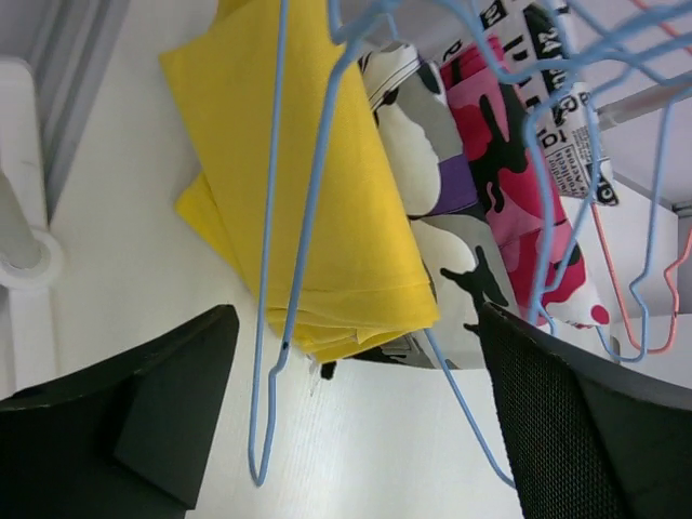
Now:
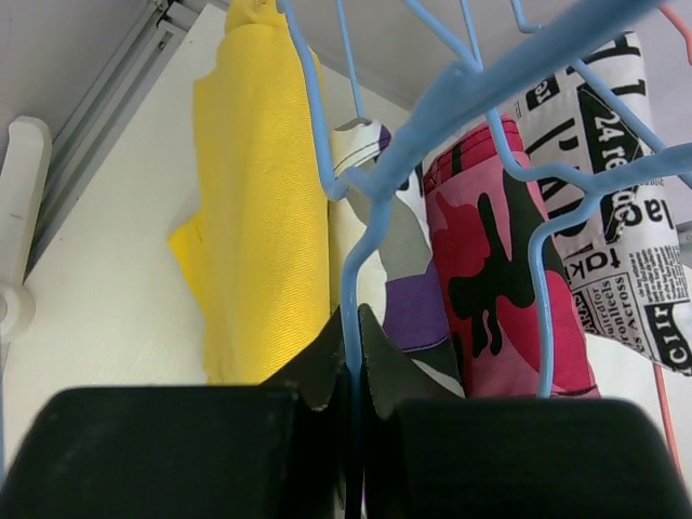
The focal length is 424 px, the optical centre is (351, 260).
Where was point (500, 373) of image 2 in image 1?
[504, 224]
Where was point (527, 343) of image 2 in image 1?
[525, 197]
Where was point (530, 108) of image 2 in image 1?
[483, 29]
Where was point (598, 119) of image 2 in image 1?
[542, 35]
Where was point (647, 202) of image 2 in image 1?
[579, 94]
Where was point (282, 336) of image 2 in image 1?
[397, 202]
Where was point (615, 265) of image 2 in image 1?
[563, 140]
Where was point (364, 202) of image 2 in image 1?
[415, 106]
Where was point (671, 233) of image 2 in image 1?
[595, 114]
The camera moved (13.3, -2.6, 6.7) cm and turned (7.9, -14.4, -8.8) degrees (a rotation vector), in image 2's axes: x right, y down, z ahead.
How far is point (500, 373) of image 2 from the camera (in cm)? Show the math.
Match in image 1: (504, 224)
Lens distortion: small
With the camera's turn undone = (504, 224) rotated by (-7.9, 14.4, 8.8) degrees = (639, 318)
Shift in x = 639 - 500 = 139 px
Pixels from centre = 639 - 351 = 288 px
Depth = (focal length * move right - pixels from centre * move ahead) / shift = (424 * 13.3 - 288 * 6.7) / 139 = (5639.2 - 1929.6) / 139 = 3709.6 / 139 = 26.7 cm
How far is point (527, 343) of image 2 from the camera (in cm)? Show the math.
Match in image 1: (525, 197)
Lens distortion: small
With the camera's turn undone = (525, 197) rotated by (-7.9, 14.4, 8.8) degrees = (669, 291)
Shift in x = 669 - 527 = 142 px
Pixels from centre = 669 - 351 = 318 px
Depth = (focal length * move right - pixels from centre * move ahead) / shift = (424 * 13.3 - 318 * 6.7) / 142 = (5639.2 - 2130.6) / 142 = 3508.6 / 142 = 24.7 cm
